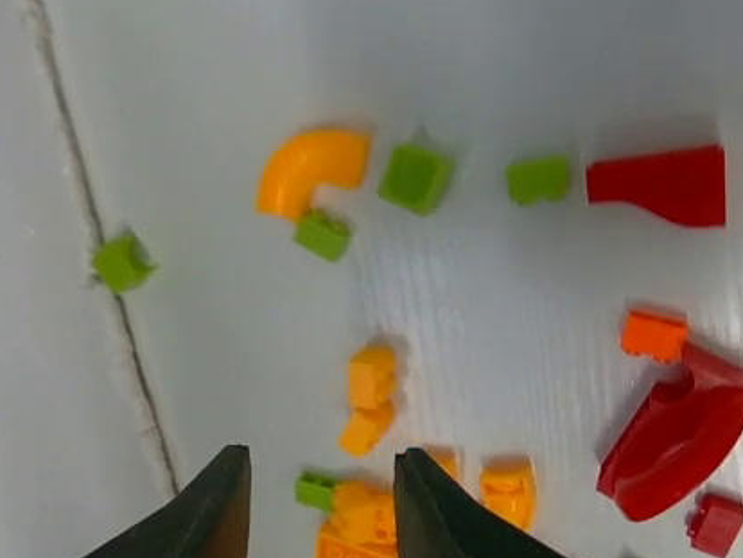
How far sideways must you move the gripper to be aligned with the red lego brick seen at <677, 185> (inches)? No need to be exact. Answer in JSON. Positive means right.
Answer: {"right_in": 3}
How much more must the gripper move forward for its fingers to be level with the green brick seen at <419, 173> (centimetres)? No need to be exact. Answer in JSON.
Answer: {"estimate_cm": 9}
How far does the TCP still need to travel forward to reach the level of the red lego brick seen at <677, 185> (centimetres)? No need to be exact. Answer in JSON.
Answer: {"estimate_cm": 6}
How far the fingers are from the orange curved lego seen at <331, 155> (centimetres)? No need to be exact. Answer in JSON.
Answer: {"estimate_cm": 11}
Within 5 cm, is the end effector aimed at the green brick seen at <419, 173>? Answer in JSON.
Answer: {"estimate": true}
